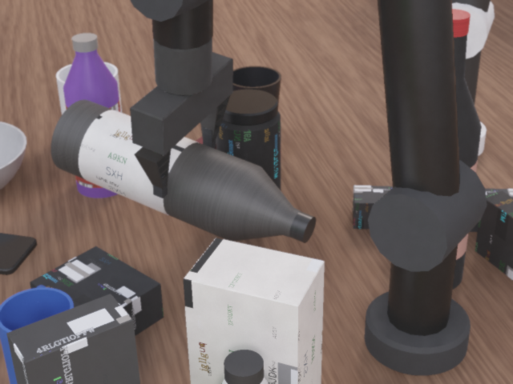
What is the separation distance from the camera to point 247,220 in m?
0.921

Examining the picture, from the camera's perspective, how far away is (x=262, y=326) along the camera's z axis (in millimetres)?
691

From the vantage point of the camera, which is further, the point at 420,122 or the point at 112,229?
the point at 112,229

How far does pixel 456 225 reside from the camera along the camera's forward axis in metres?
0.763

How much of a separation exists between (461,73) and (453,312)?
0.768 ft

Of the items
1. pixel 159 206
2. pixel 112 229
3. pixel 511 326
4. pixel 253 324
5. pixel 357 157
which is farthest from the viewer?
pixel 357 157

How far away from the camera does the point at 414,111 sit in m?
0.729

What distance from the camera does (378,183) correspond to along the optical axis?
1.153 metres

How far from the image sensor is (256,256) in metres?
0.724

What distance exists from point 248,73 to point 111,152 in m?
0.306

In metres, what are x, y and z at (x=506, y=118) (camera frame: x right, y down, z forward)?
(0.372, -0.111, 1.312)

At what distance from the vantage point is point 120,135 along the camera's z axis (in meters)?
0.973

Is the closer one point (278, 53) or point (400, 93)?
point (400, 93)

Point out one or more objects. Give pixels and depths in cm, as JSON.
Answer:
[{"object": "bottle", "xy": [192, 181], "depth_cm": 93.2}]

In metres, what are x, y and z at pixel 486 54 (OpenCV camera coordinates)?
(0.398, -0.240, 1.526)

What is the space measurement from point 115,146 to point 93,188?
172 mm

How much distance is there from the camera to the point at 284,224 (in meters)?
0.922

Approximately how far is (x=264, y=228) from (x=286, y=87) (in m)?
0.538
